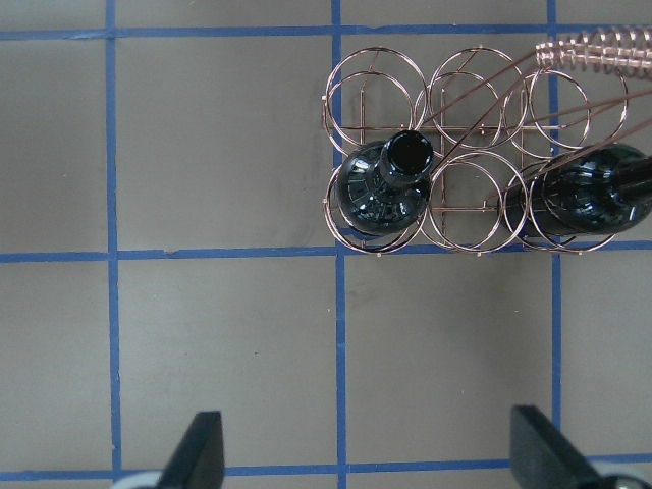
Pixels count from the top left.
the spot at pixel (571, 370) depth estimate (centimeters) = 52.0
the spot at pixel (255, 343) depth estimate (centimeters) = 51.1
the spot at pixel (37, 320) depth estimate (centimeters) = 50.5
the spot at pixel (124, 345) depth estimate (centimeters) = 50.8
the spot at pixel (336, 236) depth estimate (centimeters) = 46.9
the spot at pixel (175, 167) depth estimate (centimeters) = 50.6
